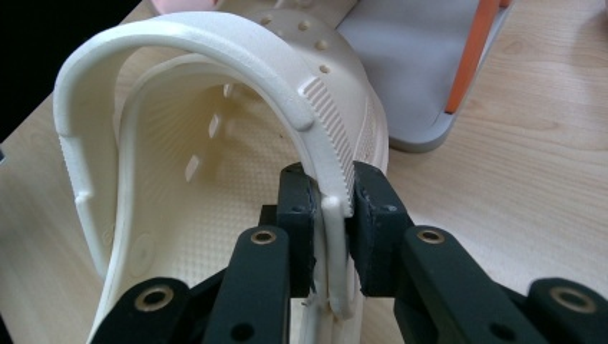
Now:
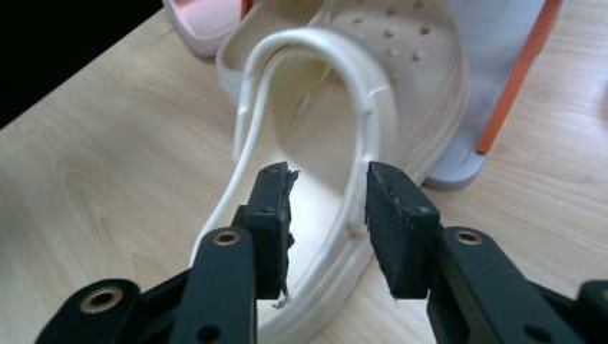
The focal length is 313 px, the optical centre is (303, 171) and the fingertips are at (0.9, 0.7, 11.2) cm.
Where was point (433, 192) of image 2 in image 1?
[408, 154]
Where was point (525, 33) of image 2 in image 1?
out of view
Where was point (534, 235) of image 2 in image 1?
[502, 184]
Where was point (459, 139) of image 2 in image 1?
[430, 101]
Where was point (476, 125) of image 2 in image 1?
[446, 85]
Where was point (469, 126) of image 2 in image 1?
[439, 88]
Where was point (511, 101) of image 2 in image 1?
[477, 56]
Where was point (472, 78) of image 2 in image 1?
[440, 41]
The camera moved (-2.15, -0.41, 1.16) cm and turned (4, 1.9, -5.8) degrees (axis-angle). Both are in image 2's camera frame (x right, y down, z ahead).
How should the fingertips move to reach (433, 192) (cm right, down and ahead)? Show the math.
Match in image 1: (408, 154)
Lens distortion: small
Corrected for the turn = (408, 154) rotated by (-4, -1.9, 5.8) degrees = (397, 186)
Disparity in x = 397 - 433 = -36 px
Pixels from centre = 397 - 303 = 94 px
Depth = (focal length * move right - pixels from centre * move ahead) / disparity = (313 * (-2.15) - 94 * 1.16) / (-36) = (-672.95 - 109.04) / (-36) = -781.99 / (-36) = 21.7 cm
Right of the camera = (x - centre x) * depth / focal length = (433 - 303) * 21.7 / 313 = 9.0 cm
Down from the camera = (y - centre y) * depth / focal length = (192 - 171) * 21.7 / 313 = 1.5 cm
From the fingertips = (right, down, depth) - fingertips = (9.0, 1.5, 21.7) - (0.9, 0.7, 11.2) = (8.1, 0.8, 10.5) cm
Would the fingertips close on that exact spot? no
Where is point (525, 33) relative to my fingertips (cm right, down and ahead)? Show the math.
Match in image 1: out of view, so can't triangulate
Estimated depth ~ 25.9 cm
Right of the camera ~ 18.6 cm
Down from the camera ~ -11.6 cm
From the fingertips = (right, down, depth) - fingertips = (18.6, -11.6, 25.9) - (0.9, 0.7, 11.2) = (17.7, -12.3, 14.7) cm
Would the fingertips close on that exact spot? no
